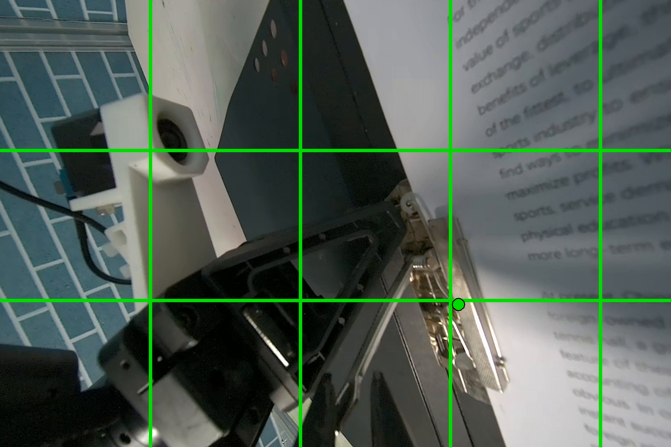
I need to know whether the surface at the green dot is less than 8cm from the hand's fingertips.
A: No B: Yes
B
